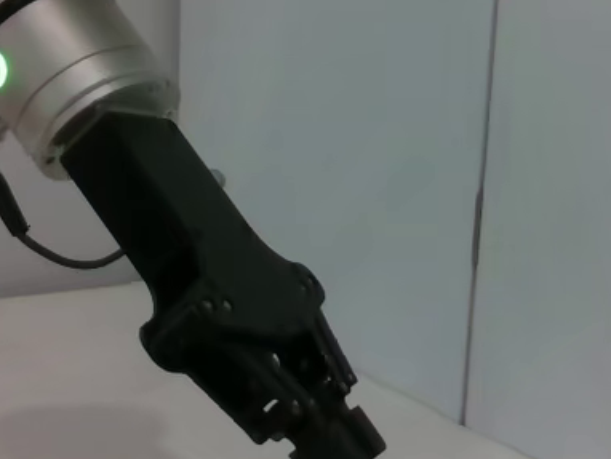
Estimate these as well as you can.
Okay, the point at x=351, y=344 versus the point at x=565, y=162: which one's closer to the camera?
=> point at x=565, y=162
If I'm looking through this camera, how far away is the point at x=557, y=293? I need it in metres. Digits only.
=> 0.538
Depth estimate for the point at x=397, y=122, please. I need it in metres. Digits only.
=> 0.638
Camera distance of the point at x=306, y=59? I need it in metres. Digits only.
=> 0.716
Tell me the distance from the viewpoint to the point at x=480, y=359. I need it in metres. Digits only.
=> 0.596
Estimate the camera's range to the point at x=355, y=77. I need it in metres. Digits only.
=> 0.669
